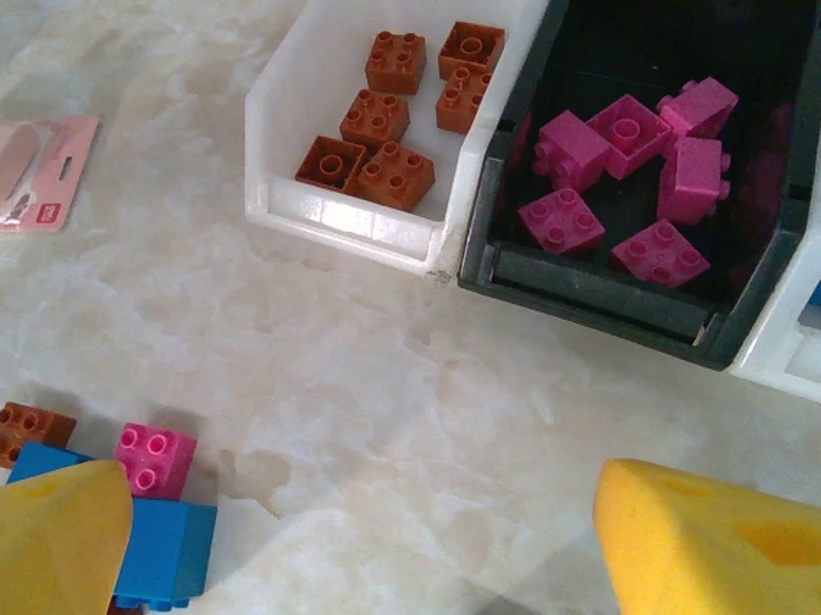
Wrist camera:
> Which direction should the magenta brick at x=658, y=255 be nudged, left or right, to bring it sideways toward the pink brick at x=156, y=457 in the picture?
left
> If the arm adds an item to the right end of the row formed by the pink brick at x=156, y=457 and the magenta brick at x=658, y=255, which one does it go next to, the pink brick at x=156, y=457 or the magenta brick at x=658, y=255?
the magenta brick
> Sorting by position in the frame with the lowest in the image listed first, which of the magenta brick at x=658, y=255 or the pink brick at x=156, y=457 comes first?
the pink brick
